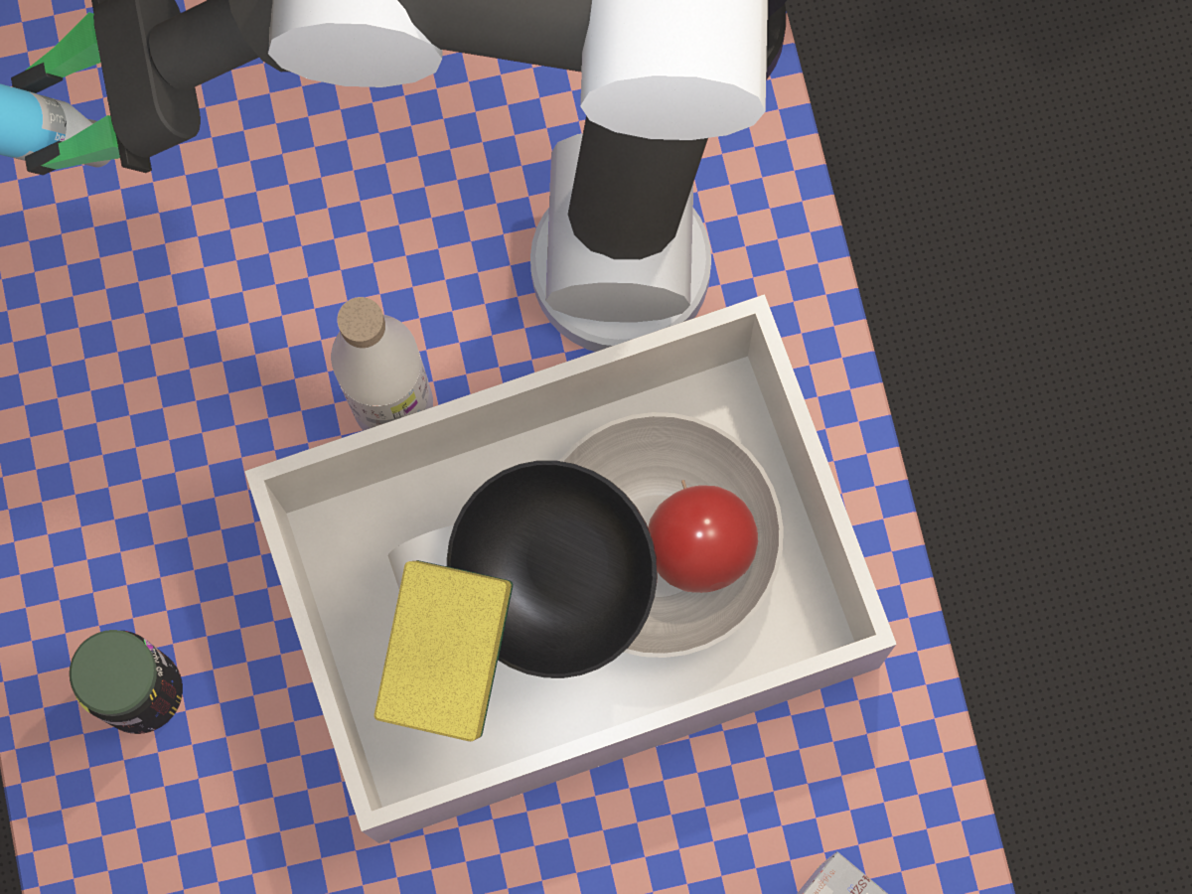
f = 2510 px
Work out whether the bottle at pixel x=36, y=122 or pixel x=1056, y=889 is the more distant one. pixel x=1056, y=889
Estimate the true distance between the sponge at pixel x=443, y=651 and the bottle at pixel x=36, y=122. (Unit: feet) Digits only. 1.4
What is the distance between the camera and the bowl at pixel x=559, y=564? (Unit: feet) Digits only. 5.7
